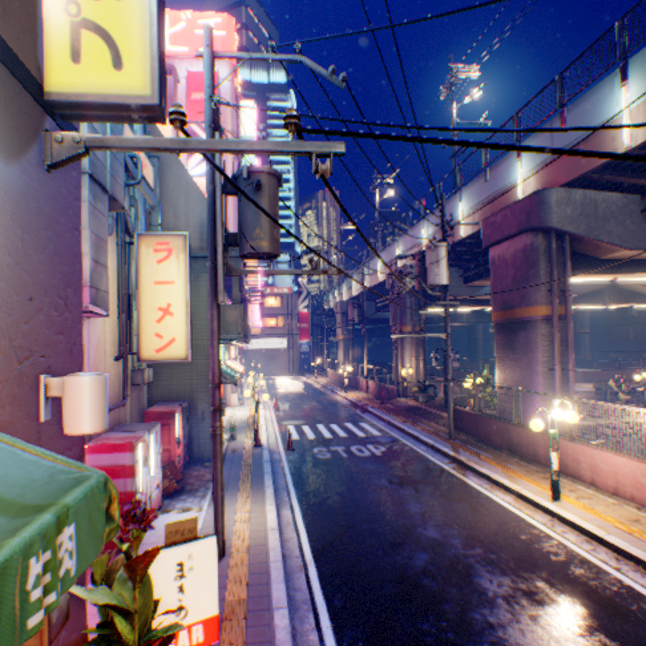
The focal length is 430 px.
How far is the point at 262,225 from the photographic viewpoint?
7832 millimetres

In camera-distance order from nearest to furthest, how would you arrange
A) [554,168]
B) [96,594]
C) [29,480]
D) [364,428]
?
[29,480]
[96,594]
[554,168]
[364,428]

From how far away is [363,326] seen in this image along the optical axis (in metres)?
33.6

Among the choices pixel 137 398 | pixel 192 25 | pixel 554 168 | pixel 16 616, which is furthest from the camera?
pixel 192 25

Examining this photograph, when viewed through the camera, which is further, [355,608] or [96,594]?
[355,608]

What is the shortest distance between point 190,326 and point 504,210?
13.4m

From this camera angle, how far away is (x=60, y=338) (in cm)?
323

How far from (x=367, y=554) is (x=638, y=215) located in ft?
51.6

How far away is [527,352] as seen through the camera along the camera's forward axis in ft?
54.2

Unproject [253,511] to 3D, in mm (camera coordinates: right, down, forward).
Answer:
(-1665, 4447, 9831)

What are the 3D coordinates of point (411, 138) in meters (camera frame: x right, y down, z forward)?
(0.64, -1.35, 3.21)

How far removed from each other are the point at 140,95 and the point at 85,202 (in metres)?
5.03

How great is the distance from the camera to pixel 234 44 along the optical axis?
37.9 meters

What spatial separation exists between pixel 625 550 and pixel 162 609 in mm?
8085

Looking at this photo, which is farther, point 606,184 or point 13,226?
point 606,184

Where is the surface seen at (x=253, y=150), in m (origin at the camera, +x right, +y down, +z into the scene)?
(-0.55, -1.34, 3.34)

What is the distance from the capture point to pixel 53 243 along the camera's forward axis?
3.18 metres

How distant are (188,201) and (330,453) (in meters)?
10.6

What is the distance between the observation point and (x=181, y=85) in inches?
1438

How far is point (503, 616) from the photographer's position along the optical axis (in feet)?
20.6

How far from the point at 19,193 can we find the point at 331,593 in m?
7.03

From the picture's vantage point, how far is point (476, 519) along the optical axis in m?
9.79

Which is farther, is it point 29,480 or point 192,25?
point 192,25
